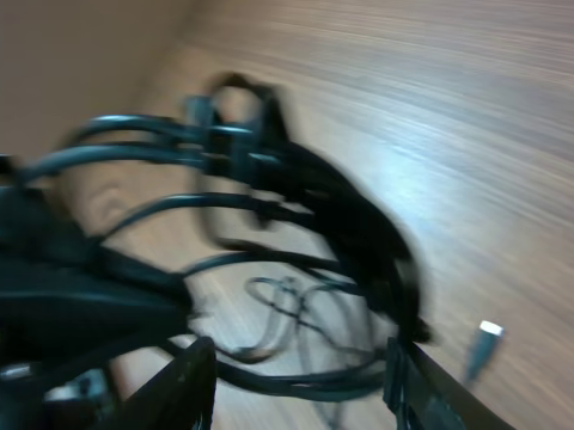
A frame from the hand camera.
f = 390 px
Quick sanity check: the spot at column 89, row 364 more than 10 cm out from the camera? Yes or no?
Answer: Yes.
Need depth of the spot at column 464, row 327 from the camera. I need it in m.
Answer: That's 0.281 m.
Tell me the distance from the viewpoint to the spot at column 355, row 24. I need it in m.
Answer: I'd say 0.468 m.
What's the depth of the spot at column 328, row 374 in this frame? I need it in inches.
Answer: Roughly 13.4 in from the viewpoint.
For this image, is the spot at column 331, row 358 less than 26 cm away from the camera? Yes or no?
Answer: No.
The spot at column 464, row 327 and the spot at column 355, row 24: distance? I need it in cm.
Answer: My estimate is 37.2 cm.
